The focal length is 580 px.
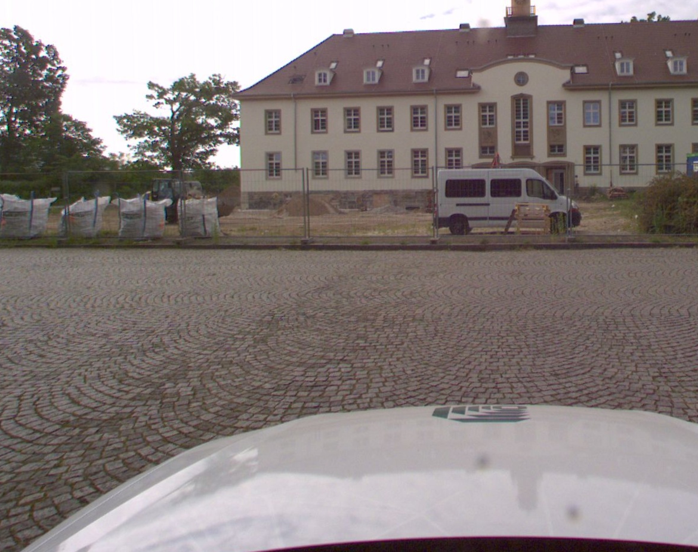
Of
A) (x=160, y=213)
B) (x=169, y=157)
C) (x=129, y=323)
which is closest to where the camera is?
(x=129, y=323)

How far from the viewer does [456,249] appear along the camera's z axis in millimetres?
14800

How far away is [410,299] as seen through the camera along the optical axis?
7.79 meters

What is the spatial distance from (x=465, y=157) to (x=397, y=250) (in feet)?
115

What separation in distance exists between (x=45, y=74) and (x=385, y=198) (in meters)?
57.5

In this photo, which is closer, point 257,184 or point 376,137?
point 376,137

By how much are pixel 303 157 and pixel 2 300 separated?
43.5 metres

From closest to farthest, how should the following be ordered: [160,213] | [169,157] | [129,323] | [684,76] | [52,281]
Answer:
1. [129,323]
2. [52,281]
3. [160,213]
4. [684,76]
5. [169,157]

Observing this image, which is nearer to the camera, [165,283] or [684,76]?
[165,283]

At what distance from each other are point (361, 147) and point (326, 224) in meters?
20.8

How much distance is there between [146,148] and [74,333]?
79051mm

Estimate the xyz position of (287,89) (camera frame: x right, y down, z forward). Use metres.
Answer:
(-5.15, -16.23, 51.65)

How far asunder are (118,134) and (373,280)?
8124cm

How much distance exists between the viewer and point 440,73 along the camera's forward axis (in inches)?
1932

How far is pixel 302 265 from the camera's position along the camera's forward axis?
11.9m

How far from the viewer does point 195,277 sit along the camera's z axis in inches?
428

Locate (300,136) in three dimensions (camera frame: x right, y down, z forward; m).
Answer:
(-3.95, -12.10, 51.75)

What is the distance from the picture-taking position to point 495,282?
8.67 m

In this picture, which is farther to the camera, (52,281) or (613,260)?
(52,281)

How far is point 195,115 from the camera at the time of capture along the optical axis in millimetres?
77951

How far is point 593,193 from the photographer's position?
43.5m

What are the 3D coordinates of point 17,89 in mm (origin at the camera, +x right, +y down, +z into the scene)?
(-39398, -23067, 78515)

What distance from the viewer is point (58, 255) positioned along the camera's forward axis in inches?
623
